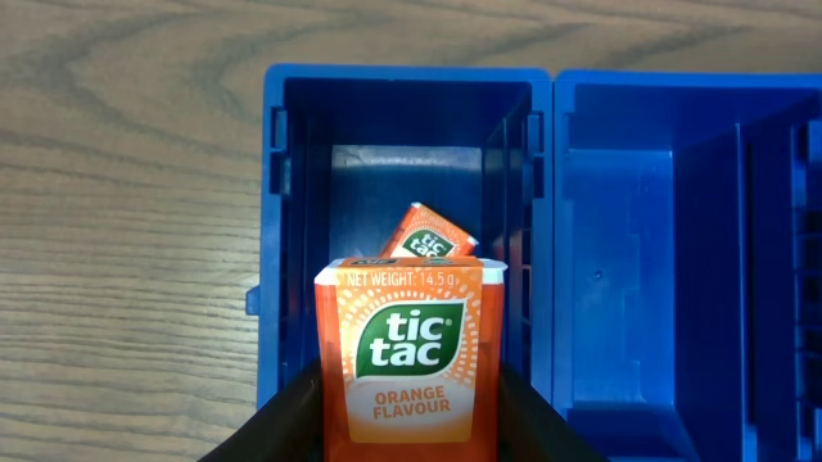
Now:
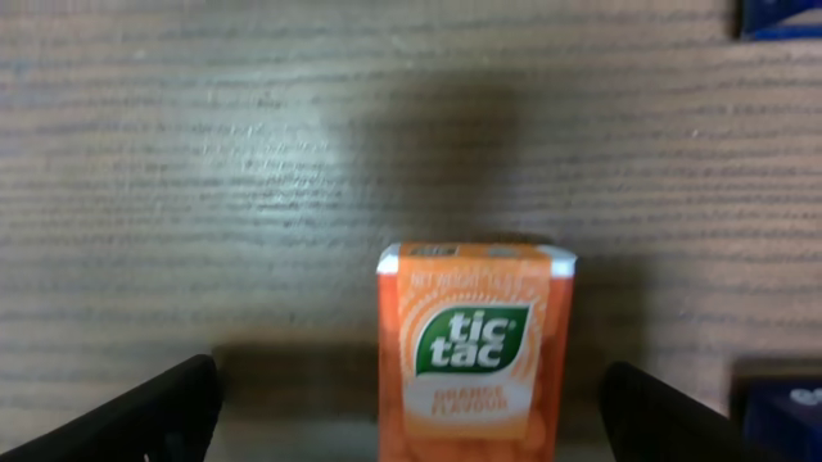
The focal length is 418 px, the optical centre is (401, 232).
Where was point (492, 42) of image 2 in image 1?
out of view
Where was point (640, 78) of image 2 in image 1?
out of view
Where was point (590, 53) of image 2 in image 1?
out of view
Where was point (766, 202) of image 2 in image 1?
out of view
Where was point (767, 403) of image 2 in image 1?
out of view
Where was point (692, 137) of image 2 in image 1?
out of view
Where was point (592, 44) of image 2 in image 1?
out of view
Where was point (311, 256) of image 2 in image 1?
out of view
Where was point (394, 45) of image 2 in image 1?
out of view
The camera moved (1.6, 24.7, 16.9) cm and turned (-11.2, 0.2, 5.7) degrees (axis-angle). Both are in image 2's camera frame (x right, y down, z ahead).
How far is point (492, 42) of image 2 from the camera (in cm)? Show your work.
In image 1: out of view, so can't triangulate
Depth ~ 8.2 cm
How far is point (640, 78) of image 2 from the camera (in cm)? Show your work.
In image 1: out of view, so can't triangulate
Depth ~ 8.3 cm
